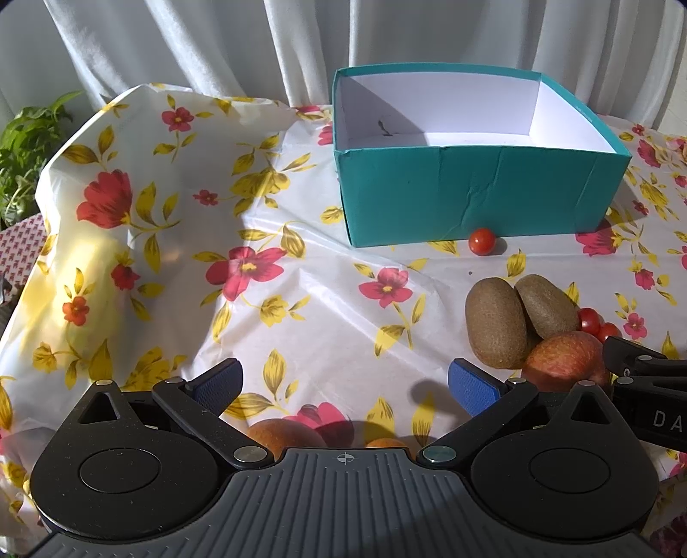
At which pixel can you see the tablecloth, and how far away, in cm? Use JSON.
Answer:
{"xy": [172, 258], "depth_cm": 32.5}

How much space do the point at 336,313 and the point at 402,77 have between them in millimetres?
307

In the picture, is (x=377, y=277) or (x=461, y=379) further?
(x=377, y=277)

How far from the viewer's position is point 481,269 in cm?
27.5

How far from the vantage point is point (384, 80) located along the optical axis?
0.346 meters

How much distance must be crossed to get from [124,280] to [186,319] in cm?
8.8

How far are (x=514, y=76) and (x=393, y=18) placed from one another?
0.642 feet

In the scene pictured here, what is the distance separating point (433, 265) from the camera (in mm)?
282

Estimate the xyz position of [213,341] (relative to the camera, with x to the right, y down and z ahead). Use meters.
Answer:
(-0.115, 0.051, 0.265)

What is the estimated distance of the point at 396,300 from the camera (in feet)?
0.885

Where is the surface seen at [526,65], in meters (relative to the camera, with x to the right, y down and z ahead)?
(0.328, -0.393, 0.406)

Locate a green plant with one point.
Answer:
(26,146)

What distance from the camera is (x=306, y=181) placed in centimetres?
37.5

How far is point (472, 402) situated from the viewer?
114mm

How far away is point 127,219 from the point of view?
287mm

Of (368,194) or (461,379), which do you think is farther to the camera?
(368,194)

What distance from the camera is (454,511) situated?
0.142ft

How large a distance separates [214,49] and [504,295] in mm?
511

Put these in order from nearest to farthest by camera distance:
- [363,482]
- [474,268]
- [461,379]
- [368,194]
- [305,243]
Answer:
1. [363,482]
2. [461,379]
3. [368,194]
4. [474,268]
5. [305,243]
